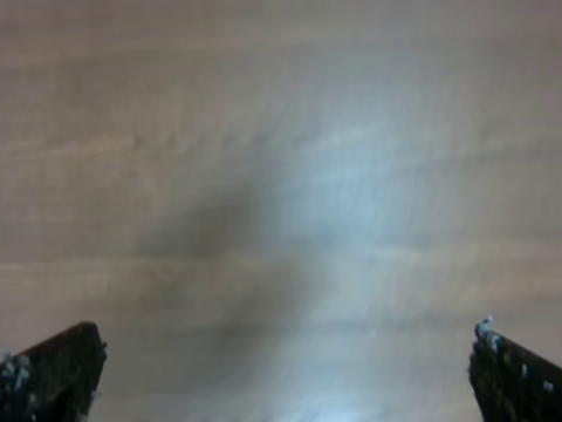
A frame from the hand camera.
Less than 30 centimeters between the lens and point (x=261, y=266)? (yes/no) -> No
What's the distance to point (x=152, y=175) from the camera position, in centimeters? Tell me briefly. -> The range from the camera to point (x=152, y=175) is 38.2 centimeters.
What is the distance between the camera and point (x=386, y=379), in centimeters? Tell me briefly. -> The estimated depth of point (x=386, y=379) from the camera is 37.7 centimeters.
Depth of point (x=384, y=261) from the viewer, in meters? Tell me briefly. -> The distance from the camera to point (x=384, y=261) is 0.380 meters.
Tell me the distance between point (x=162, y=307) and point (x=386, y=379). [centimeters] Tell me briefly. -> Straight-line distance, point (x=162, y=307) to point (x=386, y=379): 23.6 centimeters.
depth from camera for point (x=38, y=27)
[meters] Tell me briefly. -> From the lens, point (x=38, y=27) is about 0.386 meters away.
